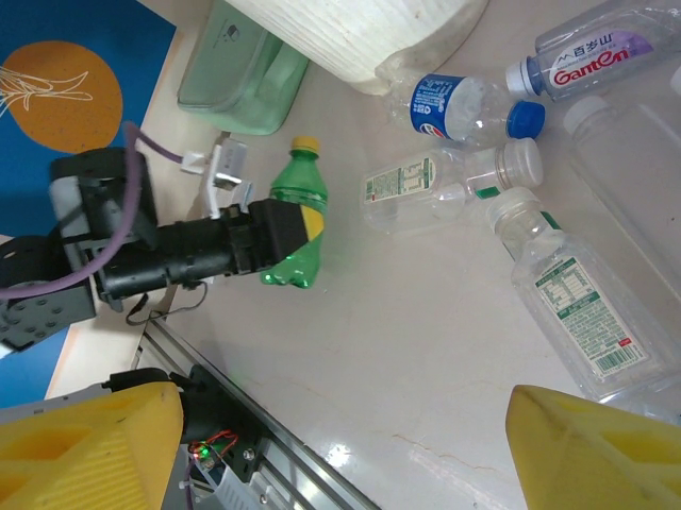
> Relative to the blue-labelled Pepsi bottle at <458, 106>, does the gripper go away from or toward it when sliding slightly left in the camera's view?
Away from.
> If the picture were reflected across its vertical centre line, is the blue-labelled Pepsi bottle at <458, 106> then to the left or right of the Ganten bottle at <596, 48>?
Right.
> Which side, right or left, should the arm veer to deliberately nudge the Ganten bottle at <596, 48>?
Right.
